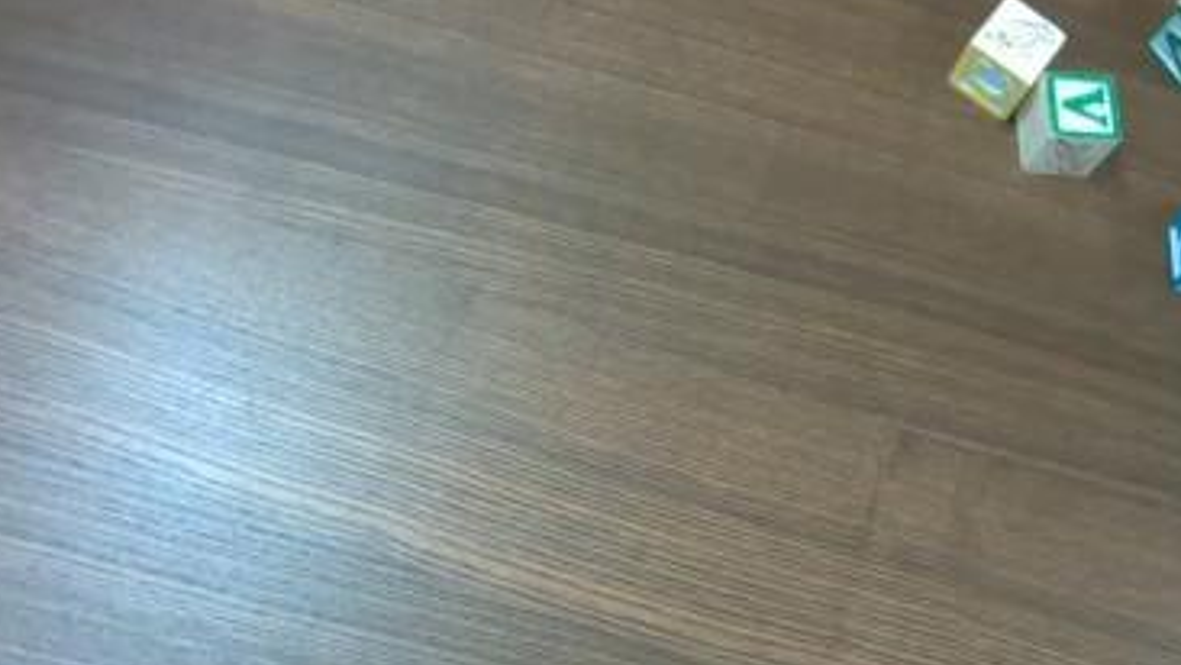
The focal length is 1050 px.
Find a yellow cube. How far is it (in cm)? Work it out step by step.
Position in the image: (1018, 40)
Edge pixels: (973, 102), (1037, 17)
Size in the image = sqrt((1037 - 973)**2 + (102 - 17)**2) = 106 px
Actual size ~ 4.1 cm
Distance = focal length * actual size / size in the image = 1050 * 4.1 / 106 = 40.6 cm
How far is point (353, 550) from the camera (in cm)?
35.7
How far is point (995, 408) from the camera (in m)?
0.406
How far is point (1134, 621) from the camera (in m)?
0.389
